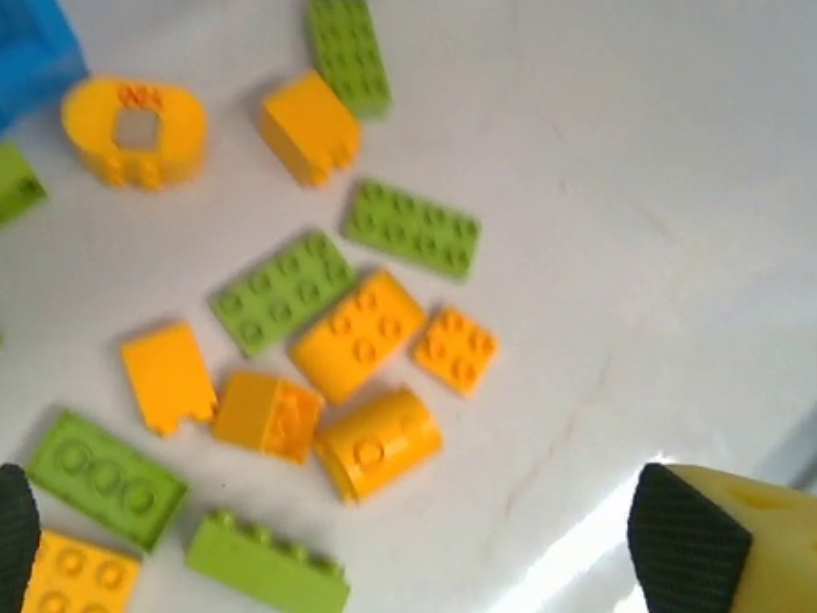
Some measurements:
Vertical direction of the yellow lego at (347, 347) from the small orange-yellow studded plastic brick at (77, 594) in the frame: up
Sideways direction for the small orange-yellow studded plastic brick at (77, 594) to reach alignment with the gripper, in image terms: right.
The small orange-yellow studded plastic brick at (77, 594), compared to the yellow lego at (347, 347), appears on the left side in the image.
